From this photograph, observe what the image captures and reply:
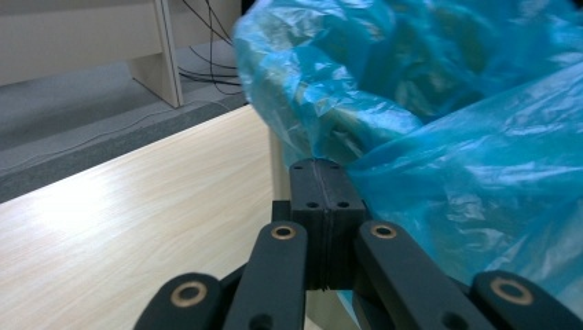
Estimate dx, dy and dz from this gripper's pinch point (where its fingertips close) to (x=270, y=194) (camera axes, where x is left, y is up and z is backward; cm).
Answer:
(3.4, -2.6, -23.1)

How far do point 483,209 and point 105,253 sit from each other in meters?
0.30

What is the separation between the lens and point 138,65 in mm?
1805

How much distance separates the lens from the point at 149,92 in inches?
71.88

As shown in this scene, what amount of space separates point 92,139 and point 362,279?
1675 mm

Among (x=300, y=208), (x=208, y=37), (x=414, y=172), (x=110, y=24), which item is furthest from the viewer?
(x=208, y=37)

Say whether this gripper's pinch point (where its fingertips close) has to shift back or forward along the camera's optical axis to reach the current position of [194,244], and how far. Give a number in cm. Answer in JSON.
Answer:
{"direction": "forward", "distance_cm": 17.1}

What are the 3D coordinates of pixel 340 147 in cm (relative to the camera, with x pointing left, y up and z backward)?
(-2.1, 0.7, -12.7)

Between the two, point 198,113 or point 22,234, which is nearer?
point 22,234

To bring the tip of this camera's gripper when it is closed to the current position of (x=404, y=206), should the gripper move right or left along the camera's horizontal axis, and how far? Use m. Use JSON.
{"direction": "right", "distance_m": 0.032}

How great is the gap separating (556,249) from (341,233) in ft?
0.24

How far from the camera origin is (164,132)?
1523 mm

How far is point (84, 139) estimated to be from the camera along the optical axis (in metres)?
1.42

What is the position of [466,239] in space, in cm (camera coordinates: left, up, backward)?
(-6.0, -2.6, -10.2)

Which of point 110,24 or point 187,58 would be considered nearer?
point 110,24

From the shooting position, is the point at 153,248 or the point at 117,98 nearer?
the point at 153,248

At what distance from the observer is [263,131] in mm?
444

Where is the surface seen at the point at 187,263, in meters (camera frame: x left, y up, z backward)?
(0.094, -0.089, -0.269)

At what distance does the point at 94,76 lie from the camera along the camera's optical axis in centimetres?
192.6

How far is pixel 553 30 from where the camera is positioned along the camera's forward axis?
187mm

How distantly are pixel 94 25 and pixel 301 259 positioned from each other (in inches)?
62.06

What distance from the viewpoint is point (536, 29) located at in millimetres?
190

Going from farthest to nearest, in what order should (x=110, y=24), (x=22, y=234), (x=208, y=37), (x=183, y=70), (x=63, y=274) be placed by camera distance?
1. (x=183, y=70)
2. (x=208, y=37)
3. (x=110, y=24)
4. (x=22, y=234)
5. (x=63, y=274)

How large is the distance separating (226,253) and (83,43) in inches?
55.68

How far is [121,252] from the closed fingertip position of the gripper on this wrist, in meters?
0.24

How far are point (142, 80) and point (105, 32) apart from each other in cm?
59.1

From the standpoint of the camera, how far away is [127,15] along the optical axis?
131.9cm
